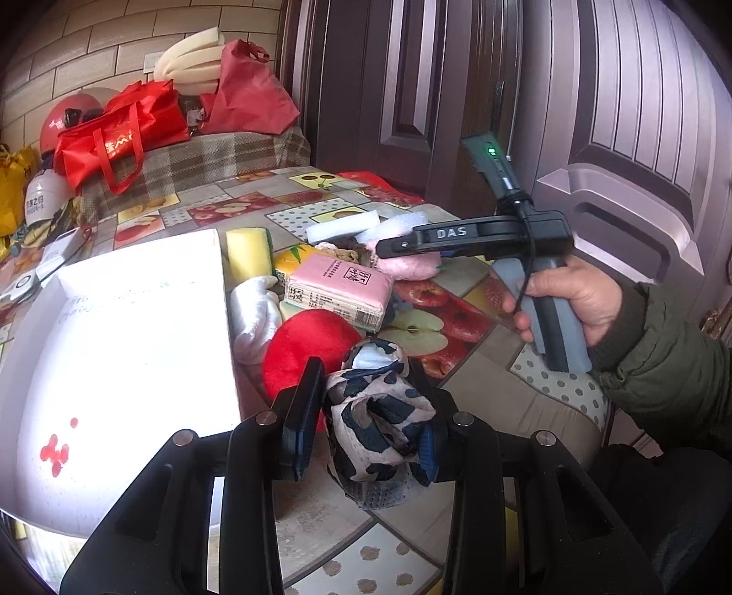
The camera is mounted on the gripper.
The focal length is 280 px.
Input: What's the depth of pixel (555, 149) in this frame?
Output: ~480 mm
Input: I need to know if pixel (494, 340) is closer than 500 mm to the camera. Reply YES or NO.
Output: YES
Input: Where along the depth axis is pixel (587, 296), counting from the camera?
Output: ~165 mm
